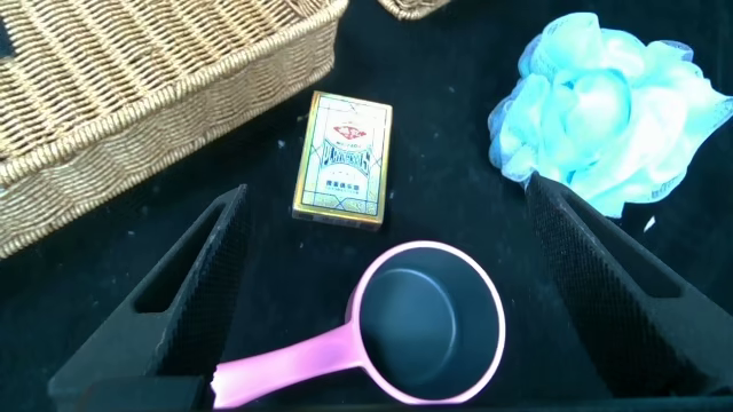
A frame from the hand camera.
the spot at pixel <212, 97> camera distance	23.0 cm
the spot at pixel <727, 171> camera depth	35.3 cm
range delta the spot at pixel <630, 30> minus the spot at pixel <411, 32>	6.4 cm
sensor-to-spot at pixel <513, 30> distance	36.5 cm
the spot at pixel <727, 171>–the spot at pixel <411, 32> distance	33.2 cm
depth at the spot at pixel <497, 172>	30.3 cm
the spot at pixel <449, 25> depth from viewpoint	35.0 cm
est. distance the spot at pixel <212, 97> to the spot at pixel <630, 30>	44.3 cm
